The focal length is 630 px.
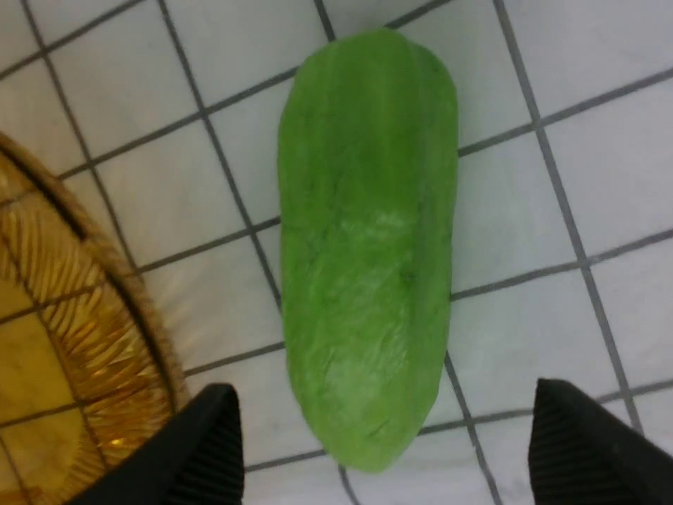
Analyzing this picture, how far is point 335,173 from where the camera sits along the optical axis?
0.15m

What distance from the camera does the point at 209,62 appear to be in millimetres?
198

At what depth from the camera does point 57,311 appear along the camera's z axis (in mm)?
236

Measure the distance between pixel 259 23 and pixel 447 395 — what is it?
12.6 cm

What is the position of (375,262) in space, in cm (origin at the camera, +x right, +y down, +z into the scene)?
(0.9, 0.2, 14.9)

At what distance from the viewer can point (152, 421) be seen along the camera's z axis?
0.23 m

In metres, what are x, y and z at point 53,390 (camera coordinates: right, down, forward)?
(-0.107, 0.052, 0.247)

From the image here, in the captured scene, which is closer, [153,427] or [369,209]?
[369,209]

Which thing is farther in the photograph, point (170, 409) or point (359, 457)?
point (170, 409)

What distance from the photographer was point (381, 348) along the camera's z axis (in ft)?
0.51

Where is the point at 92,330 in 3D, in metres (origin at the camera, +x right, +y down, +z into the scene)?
(-0.088, 0.028, 0.233)

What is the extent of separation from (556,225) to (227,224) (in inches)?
4.02

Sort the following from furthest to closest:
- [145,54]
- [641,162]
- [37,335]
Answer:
[37,335] > [145,54] > [641,162]

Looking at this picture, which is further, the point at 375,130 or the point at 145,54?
the point at 145,54

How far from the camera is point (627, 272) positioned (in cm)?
17.1

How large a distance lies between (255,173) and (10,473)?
6.69 inches

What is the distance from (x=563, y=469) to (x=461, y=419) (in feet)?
0.32

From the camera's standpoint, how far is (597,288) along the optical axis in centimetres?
17.4

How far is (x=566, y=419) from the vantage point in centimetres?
9.6

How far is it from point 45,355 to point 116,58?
0.11m

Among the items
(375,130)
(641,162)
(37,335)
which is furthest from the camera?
(37,335)

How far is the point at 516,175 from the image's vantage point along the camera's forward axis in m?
0.17

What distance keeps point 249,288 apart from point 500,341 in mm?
82
